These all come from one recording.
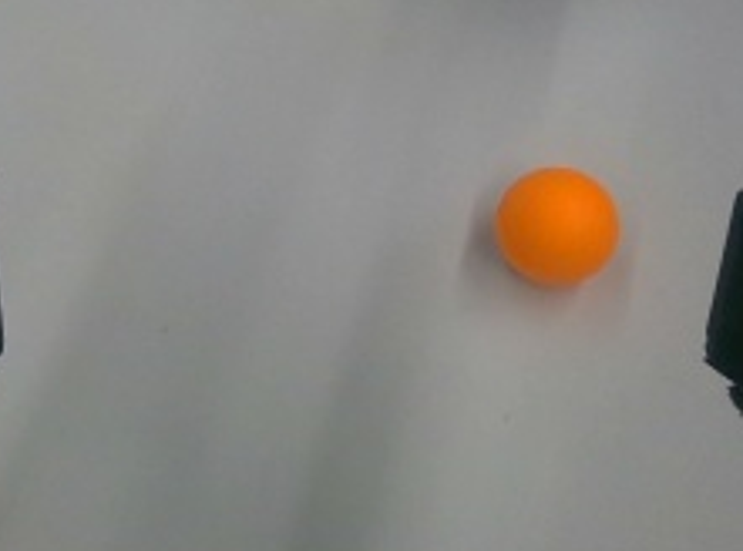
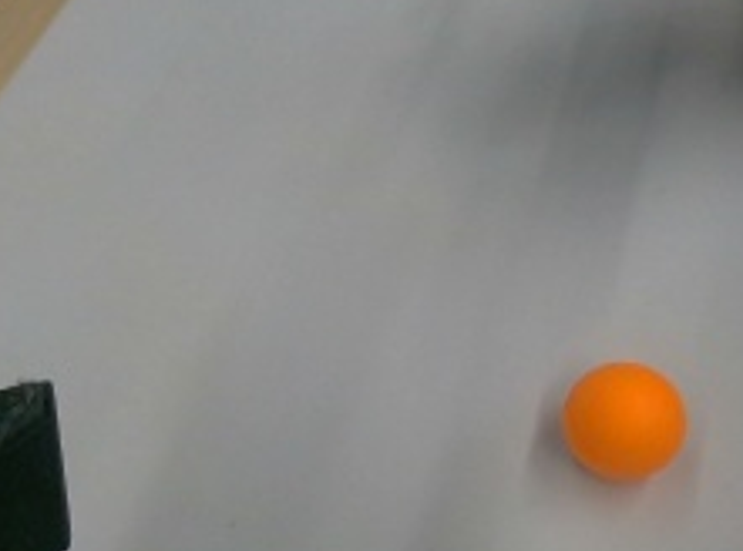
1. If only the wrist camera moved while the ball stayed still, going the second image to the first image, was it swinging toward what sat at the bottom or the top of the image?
the bottom
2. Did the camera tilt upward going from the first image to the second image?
yes
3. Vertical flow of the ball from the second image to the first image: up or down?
up
